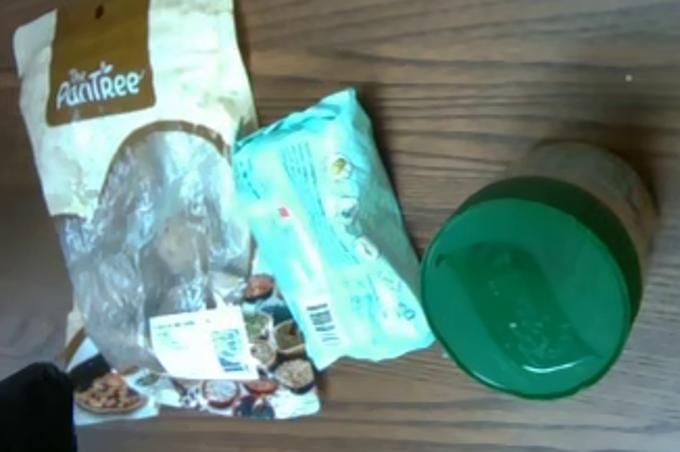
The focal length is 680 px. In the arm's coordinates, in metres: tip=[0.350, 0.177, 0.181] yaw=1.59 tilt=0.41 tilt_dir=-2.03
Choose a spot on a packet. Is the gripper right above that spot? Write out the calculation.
Packet: at (316, 188)
Going straight down, the gripper lands at: (587, 171)
Offset right in the picture ≈ -0.114 m
Offset up in the picture ≈ -0.025 m
Picture right, in the arm's axes = (cos(yaw), sin(yaw)) = (cos(1.59), sin(1.59)) = (-0.019, 1.000)
Picture up, in the arm's axes = (-sin(yaw), cos(yaw)) = (-1.000, -0.019)
Move = offset right × picture right + offset up × picture up = -0.114 × (-0.019, 1.000) + (-0.025) × (-1.000, -0.019) = (0.027, -0.114) m
Goal = tip + move = (0.350, 0.177) + (0.027, -0.114) = (0.377, 0.063) m
Distance to move = √(0.027² + (-0.114)²) = 0.117 m
Lined up (within 0.02 m)? 0.117 ≥ 0.02, so no
